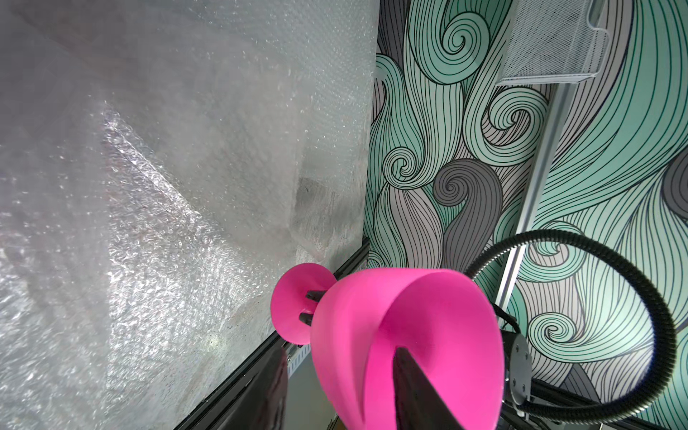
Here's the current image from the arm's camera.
- Given the gripper's current pointing direction, how far ahead of the fingertips is the bubble wrap sheet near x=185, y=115 in millimetres? Roughly is fine. Digits only.
= 176
- Check: the bubble wrap sheet lies to the left of the end effector? Write 1 for yes and 0 for no.
= 1
- wrist cam says up or down from the gripper axis for the bubble wrap sheet?
= up
